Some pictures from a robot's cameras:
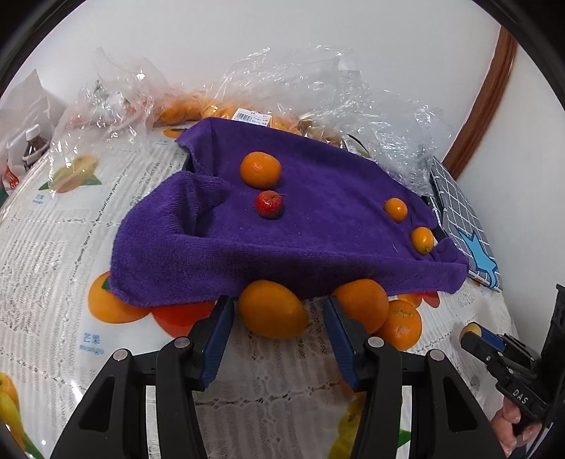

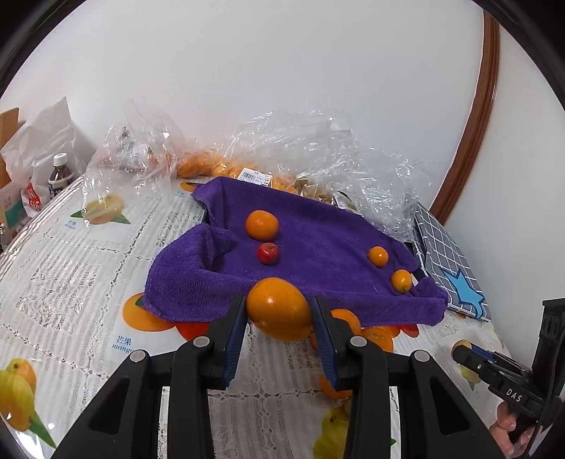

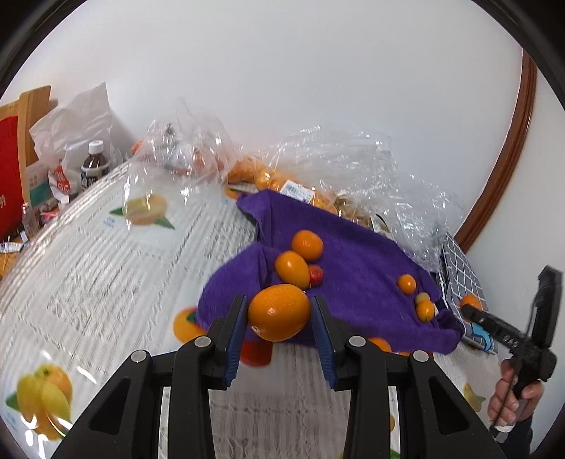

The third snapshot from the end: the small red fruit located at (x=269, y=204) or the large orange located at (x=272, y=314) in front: The large orange
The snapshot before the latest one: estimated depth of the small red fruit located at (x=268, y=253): 23 cm
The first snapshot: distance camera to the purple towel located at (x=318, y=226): 20 cm
